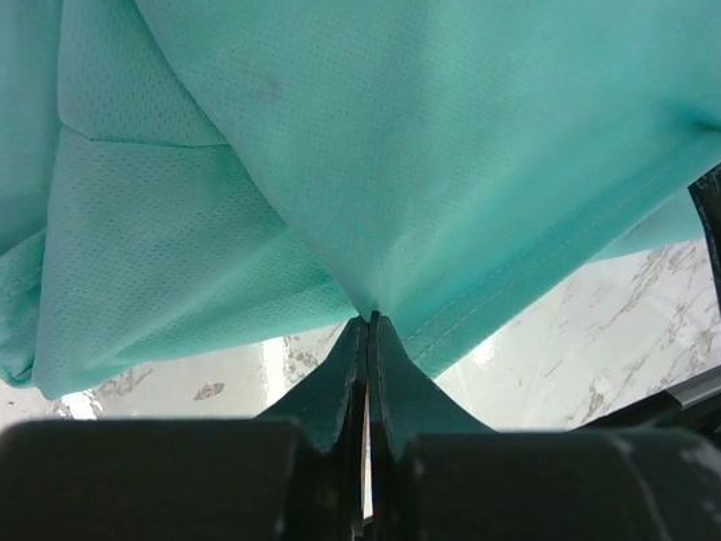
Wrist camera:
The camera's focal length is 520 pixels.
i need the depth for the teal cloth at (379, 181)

About 14.1 centimeters.

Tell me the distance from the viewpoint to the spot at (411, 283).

About 15.8 centimeters.

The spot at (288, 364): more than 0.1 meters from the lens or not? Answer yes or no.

Yes.

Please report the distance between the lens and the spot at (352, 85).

About 12.7 centimeters.

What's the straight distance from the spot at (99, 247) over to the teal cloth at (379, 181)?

About 7.1 centimeters.

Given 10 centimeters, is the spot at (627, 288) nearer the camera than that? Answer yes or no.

No.

